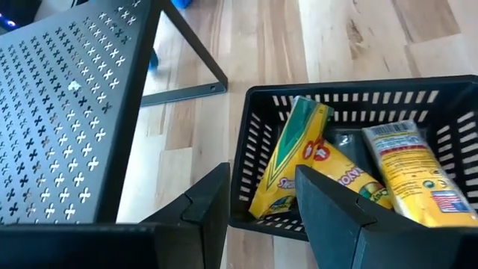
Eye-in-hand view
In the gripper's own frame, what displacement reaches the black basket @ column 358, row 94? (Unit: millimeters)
76 to the right, 24 up, 80 forward
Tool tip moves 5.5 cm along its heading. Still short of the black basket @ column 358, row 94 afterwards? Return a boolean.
true
